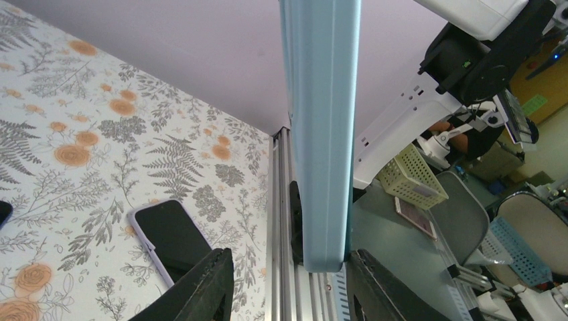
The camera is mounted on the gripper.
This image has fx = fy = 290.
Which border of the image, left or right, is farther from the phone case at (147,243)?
right
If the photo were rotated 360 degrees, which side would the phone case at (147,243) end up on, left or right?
left
